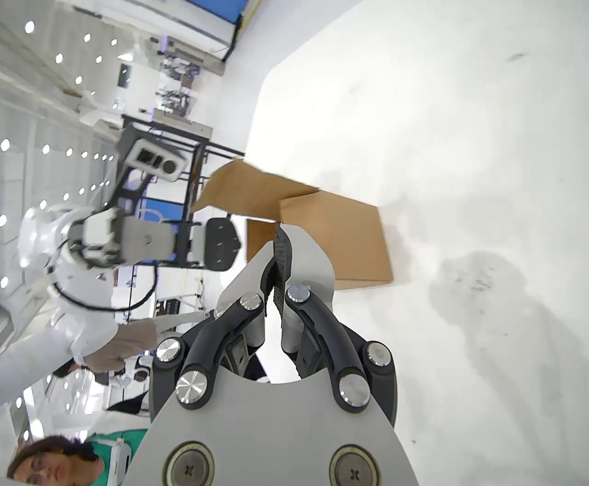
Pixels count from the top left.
From where this photo was taken, how far away is the surface at x=176, y=282?
1) 321.4 cm
2) 161.0 cm
1
From where this photo was taken, how far away is the carton at x=336, y=240?
1) 17.7 cm
2) 25.0 cm
1
From where this photo was taken, how far away is the surface at x=387, y=222?
1) 31.3 cm
2) 21.5 cm
2
From where this photo was taken, how far away is the surface at x=365, y=61?
1) 16.2 cm
2) 42.7 cm
3) 26.3 cm
3
From where this photo was taken, how far away is the surface at x=349, y=267?
1) 81.3 cm
2) 38.0 cm
3) 17.7 cm
4) 174.2 cm
3
From where this photo was taken, how far away is the surface at x=239, y=227?
1) 58.0 cm
2) 125.4 cm
1
The surface at x=76, y=68 and the surface at x=401, y=350: which of them is farther from the lens?
1) the surface at x=401, y=350
2) the surface at x=76, y=68
2
